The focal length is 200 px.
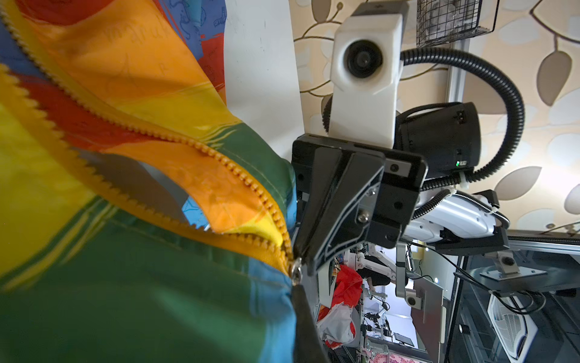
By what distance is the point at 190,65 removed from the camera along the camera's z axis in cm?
16.9

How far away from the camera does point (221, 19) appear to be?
26.9 cm

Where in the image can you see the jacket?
(125, 314)

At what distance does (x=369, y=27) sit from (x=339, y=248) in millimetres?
131

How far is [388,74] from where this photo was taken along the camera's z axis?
130 mm

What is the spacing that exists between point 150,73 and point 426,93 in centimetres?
65.5

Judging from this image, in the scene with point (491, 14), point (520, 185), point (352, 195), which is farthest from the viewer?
point (520, 185)

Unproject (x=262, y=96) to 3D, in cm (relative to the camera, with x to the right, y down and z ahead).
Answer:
(-5.7, -16.3, 41.7)

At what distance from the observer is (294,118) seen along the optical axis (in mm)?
576

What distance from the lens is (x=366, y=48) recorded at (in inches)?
5.09

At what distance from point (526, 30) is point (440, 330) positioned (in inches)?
27.32

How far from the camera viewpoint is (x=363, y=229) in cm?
15.2

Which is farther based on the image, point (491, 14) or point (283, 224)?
point (491, 14)

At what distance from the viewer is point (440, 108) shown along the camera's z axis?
21.3 centimetres

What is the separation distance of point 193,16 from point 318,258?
231 mm

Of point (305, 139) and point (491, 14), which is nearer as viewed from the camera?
point (305, 139)

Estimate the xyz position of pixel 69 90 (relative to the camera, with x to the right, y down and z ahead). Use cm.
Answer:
(-11.9, -4.6, 10.9)

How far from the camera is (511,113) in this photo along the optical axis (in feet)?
0.465
